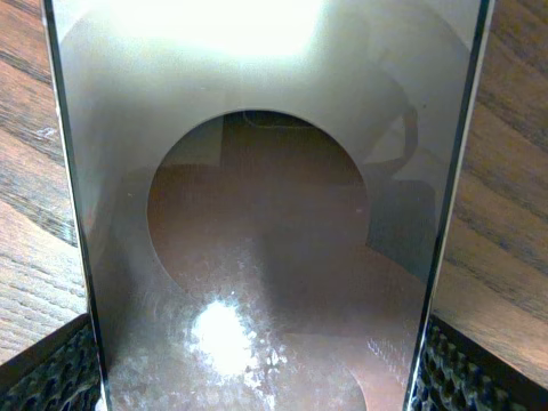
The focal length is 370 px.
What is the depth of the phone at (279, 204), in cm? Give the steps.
Physical size ≈ 8.4 cm
Edge pixels: (74, 204), (451, 204)
Size in the image = 451 - 74 = 377 px
Depth = focal length × physical size / size in the image = 370 × 8.4 / 377 = 8.2 cm
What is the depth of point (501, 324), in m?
0.093
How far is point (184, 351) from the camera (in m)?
0.092
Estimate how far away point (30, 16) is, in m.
0.071
